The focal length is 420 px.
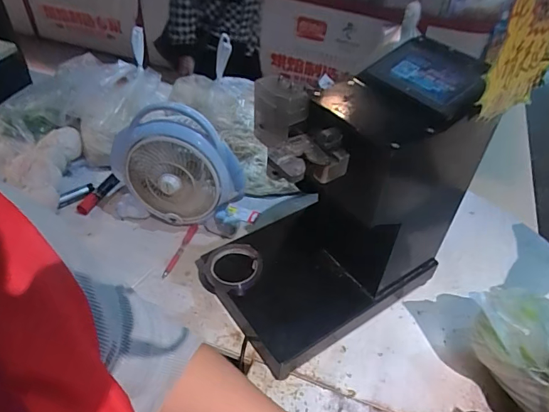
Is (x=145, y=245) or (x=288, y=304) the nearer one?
(x=288, y=304)

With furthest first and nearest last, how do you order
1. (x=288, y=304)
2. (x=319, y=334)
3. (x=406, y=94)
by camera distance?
(x=288, y=304) > (x=319, y=334) > (x=406, y=94)

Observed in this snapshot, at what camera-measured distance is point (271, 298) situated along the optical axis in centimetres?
73.1

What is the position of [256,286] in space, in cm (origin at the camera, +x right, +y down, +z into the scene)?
(-3.0, 13.9, 73.1)

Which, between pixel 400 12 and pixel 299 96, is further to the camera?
pixel 400 12

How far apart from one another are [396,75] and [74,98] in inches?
31.77

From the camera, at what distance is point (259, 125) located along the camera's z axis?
598mm

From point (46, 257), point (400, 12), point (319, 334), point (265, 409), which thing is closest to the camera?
point (46, 257)

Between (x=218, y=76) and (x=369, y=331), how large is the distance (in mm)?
617

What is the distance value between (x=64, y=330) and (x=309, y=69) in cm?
218.8

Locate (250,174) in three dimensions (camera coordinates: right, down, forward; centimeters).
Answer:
(-5.3, -6.9, 93.7)

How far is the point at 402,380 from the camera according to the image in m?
0.670

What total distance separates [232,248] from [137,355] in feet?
1.440

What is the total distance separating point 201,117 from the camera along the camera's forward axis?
76.7 cm

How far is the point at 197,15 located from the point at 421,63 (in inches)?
50.25

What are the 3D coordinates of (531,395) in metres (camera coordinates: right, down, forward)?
(0.342, 0.252, 0.564)

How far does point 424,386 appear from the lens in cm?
66.2

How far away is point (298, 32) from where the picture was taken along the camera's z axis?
98.32 inches

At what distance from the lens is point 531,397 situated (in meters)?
0.565

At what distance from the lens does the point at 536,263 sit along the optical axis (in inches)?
32.95

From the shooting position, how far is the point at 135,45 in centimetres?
101.1

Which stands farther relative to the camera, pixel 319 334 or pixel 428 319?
pixel 428 319

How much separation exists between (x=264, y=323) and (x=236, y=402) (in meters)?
0.279
